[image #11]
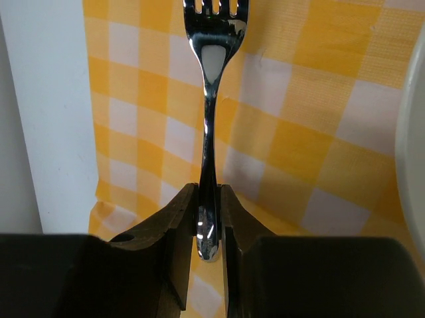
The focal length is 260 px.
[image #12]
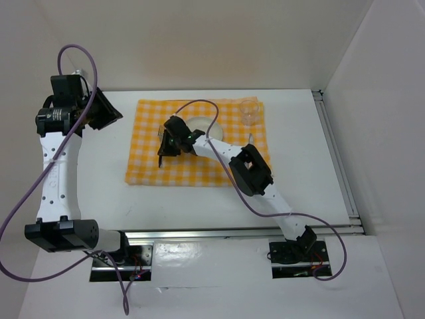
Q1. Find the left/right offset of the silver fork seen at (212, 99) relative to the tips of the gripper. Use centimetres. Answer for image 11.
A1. right 0.3

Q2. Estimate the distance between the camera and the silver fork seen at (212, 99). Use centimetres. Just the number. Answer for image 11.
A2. 12.4

